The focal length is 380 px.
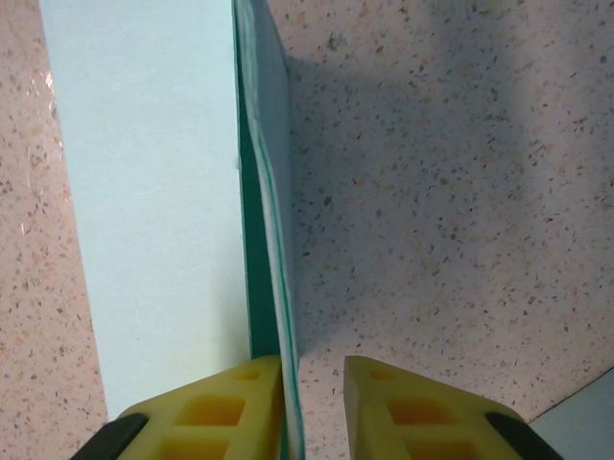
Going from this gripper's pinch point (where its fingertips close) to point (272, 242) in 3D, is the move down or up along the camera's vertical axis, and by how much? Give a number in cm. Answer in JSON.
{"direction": "up", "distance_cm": 3.3}

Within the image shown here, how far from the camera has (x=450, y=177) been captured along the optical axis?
0.18 m

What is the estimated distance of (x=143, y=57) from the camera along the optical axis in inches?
2.89

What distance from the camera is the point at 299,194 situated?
18.5 cm

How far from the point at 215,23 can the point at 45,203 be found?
0.529 ft

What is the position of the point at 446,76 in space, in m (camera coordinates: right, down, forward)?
(0.064, -0.073, 0.173)

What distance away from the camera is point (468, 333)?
206 mm

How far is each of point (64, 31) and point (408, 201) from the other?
15.2 centimetres

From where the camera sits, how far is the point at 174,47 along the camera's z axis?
0.07 meters

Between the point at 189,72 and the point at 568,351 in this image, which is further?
the point at 568,351

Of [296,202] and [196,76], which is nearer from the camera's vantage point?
[196,76]

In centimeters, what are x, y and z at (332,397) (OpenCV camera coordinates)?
(1.4, 9.4, 21.4)

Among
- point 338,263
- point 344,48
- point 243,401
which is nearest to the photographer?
point 243,401

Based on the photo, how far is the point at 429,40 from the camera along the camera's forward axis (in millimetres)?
169

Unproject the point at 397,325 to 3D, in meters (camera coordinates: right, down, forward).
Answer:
(0.048, 0.050, 0.204)

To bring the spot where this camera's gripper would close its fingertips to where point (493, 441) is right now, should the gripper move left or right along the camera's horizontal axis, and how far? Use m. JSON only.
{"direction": "right", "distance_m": 0.026}

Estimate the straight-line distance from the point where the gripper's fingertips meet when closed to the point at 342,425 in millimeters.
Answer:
149

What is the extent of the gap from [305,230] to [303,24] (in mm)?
95

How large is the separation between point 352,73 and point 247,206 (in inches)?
4.70

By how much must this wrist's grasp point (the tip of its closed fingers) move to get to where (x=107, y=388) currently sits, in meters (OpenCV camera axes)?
(-0.052, 0.005, 0.001)

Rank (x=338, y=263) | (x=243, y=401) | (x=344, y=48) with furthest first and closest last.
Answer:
1. (x=338, y=263)
2. (x=344, y=48)
3. (x=243, y=401)

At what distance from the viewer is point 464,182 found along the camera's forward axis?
0.18 metres

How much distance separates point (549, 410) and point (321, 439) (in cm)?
13.6

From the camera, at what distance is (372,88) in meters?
0.17

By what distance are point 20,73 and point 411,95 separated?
17.9 cm

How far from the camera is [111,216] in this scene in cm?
8.2

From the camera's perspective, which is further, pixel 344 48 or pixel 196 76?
pixel 344 48
